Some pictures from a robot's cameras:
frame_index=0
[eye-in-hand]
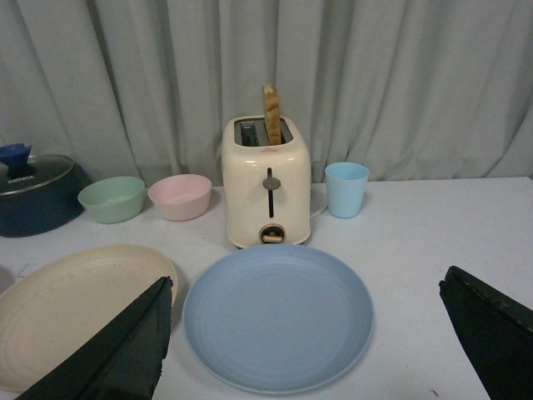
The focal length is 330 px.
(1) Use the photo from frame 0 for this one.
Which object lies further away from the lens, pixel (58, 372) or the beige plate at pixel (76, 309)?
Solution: Looks like the beige plate at pixel (76, 309).
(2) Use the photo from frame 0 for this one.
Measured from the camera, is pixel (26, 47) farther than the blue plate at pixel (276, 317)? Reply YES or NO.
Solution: YES
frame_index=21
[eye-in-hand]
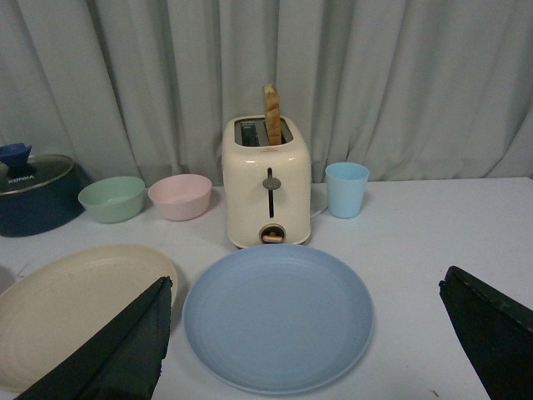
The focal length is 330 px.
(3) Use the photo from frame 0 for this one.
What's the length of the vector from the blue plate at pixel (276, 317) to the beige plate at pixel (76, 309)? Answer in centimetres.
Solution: They're about 26.1 cm apart.
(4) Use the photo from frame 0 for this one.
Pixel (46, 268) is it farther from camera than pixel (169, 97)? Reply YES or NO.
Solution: NO
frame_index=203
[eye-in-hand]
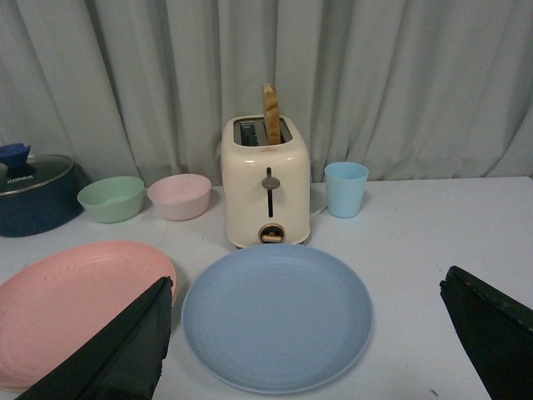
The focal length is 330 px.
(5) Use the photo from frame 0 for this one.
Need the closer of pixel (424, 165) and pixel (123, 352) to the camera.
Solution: Pixel (123, 352) is closer to the camera.
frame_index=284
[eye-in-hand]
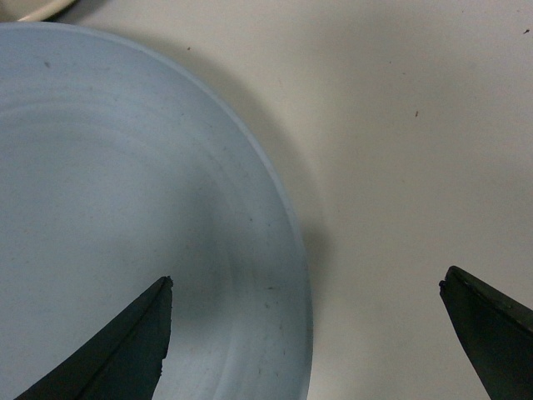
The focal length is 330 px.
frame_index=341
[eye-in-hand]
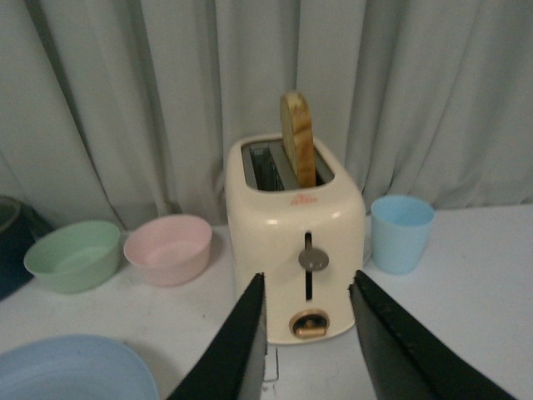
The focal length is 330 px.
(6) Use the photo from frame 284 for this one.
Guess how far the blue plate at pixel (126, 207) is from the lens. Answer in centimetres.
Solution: It's 14.2 cm away.
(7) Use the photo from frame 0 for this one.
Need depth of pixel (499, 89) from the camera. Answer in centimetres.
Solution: I'd say 60.8 cm.
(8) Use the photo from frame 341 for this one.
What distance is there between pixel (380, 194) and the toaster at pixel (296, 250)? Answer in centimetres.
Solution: About 29.3 cm.
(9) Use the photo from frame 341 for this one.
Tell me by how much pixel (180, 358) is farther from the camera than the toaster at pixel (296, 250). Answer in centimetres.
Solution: The gap is 6.7 cm.
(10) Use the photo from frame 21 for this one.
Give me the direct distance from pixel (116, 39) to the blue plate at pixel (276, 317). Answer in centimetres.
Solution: Roughly 51.2 cm.
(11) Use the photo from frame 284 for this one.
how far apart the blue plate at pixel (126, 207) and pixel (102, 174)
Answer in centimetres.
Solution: Best guess: 1.9 cm.
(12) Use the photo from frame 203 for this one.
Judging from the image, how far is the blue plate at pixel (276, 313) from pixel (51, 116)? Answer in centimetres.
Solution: approx 54.9 cm
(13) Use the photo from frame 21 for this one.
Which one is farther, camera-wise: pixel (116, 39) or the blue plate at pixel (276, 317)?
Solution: Pixel (116, 39), by depth.
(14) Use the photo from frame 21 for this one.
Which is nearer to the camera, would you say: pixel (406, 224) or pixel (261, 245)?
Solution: That's pixel (261, 245).
